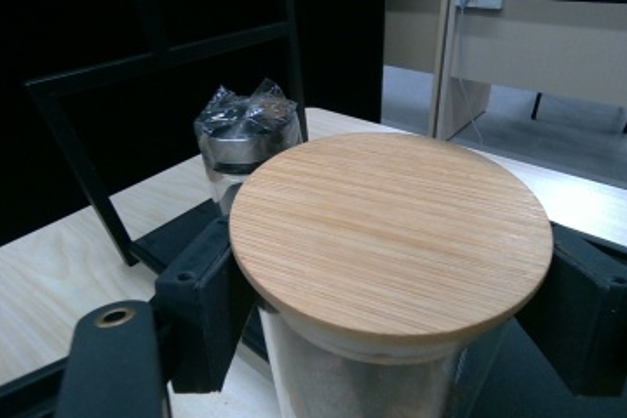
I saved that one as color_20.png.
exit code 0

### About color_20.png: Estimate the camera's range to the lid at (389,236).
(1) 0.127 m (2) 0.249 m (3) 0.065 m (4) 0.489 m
3

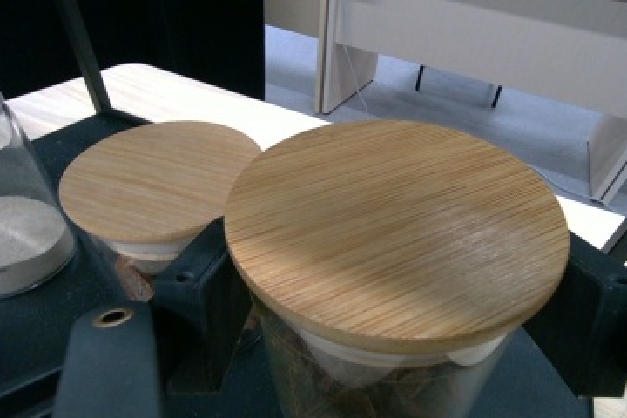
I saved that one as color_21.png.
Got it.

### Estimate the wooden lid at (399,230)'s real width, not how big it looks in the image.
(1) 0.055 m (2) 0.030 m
1

